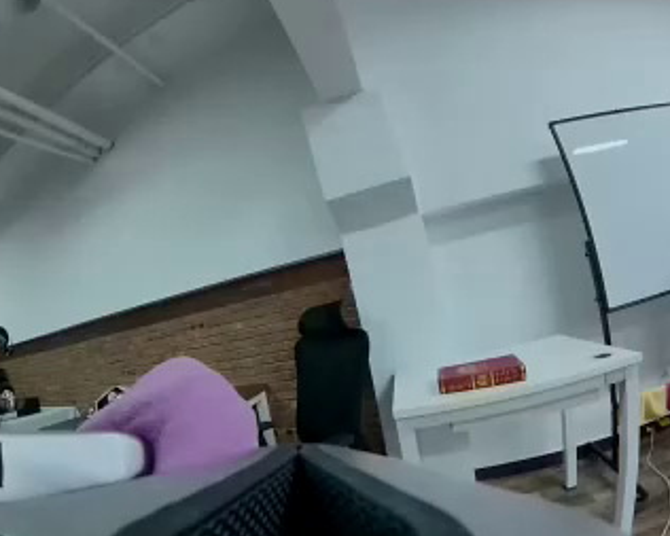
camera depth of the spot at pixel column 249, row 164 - 1.82m.
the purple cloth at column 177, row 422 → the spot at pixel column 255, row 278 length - 1.79m.
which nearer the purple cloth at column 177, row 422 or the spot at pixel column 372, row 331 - The purple cloth at column 177, row 422.
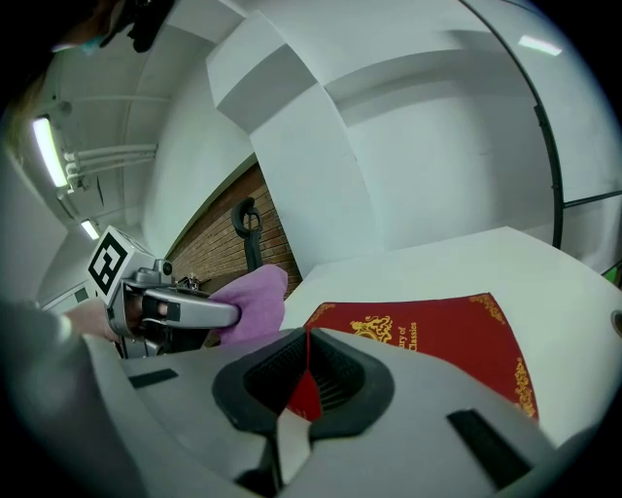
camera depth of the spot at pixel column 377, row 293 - 0.33m.
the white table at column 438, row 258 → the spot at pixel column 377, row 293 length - 0.22m.
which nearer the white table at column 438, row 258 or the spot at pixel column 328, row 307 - The spot at pixel column 328, row 307.
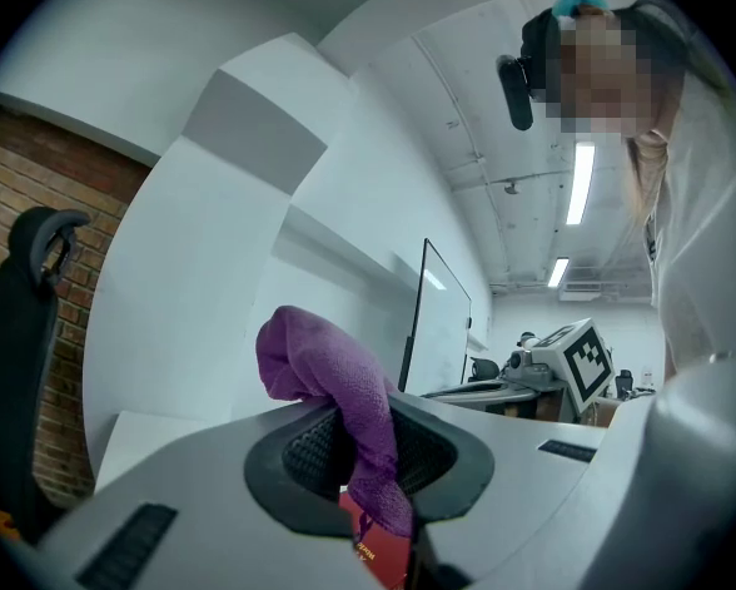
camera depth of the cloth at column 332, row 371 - 0.09m.
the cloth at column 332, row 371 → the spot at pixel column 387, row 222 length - 1.05m.
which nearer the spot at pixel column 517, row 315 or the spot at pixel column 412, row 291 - The spot at pixel column 412, row 291.
